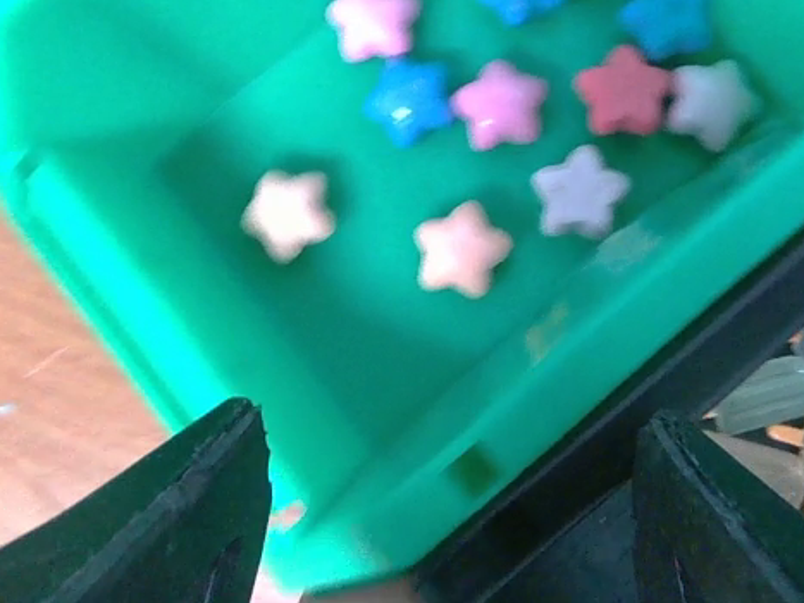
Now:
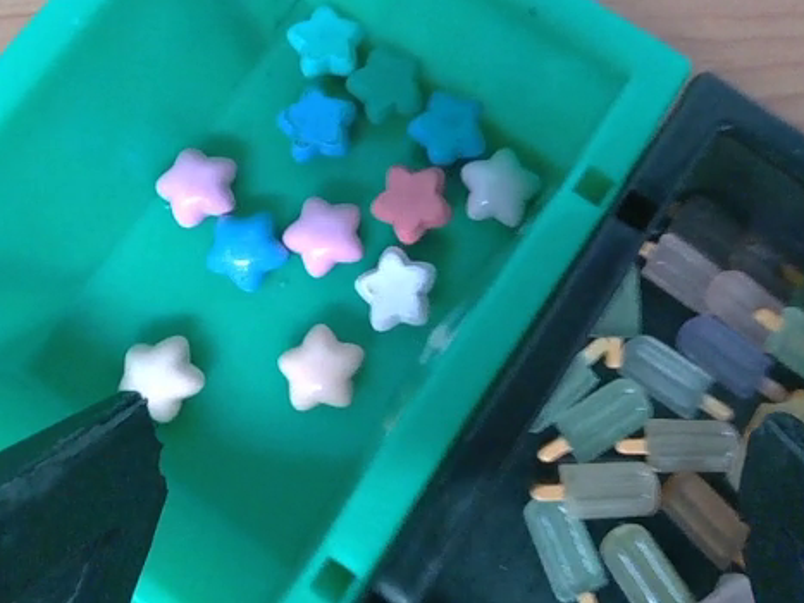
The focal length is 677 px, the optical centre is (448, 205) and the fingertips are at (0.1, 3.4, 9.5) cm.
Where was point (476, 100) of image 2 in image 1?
out of view
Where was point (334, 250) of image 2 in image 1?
[506, 126]
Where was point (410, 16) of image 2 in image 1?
out of view
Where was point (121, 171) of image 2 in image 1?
out of view
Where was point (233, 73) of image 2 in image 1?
out of view
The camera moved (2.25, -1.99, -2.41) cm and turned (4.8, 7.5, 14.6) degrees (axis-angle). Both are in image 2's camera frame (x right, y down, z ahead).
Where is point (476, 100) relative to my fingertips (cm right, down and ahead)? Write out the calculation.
Same point in image 1: out of view, so can't triangulate
Depth by eye ~ 20.6 cm
Right of the camera = (x - centre x) * depth / focal length = (476 - 448) * 20.6 / 677 = 0.9 cm
Down from the camera = (y - centre y) * depth / focal length = (100 - 205) * 20.6 / 677 = -3.2 cm
Offset = (right, down, depth) - fingertips = (0.9, -3.2, 20.6) - (0.1, 3.4, 9.5) = (0.8, -6.6, 11.1) cm
Would closing now pinch that exact spot? no
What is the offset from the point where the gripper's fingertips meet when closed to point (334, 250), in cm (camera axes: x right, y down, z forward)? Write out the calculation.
Same point in image 1: (506, 126)
Lens distortion: small
Without the rotation = (506, 126) rotated by (-4.8, -7.5, -14.6) degrees = (404, 182)
Shift in x = 404 - 334 = 70 px
Pixels from centre = 404 - 448 = -44 px
Depth = (focal length * move right - pixels from centre * move ahead) / shift = (677 * 2.25 - (-44) * (-2.41)) / 70 = (1523.25 - 106.04) / 70 = 1417.21 / 70 = 20.2 cm
Right of the camera = (x - centre x) * depth / focal length = (334 - 448) * 20.2 / 677 = -3.4 cm
Down from the camera = (y - centre y) * depth / focal length = (250 - 205) * 20.2 / 677 = 1.3 cm
Offset = (right, down, depth) - fingertips = (-3.4, 1.3, 20.2) - (0.1, 3.4, 9.5) = (-3.5, -2.1, 10.7) cm
Would closing now pinch that exact spot? no
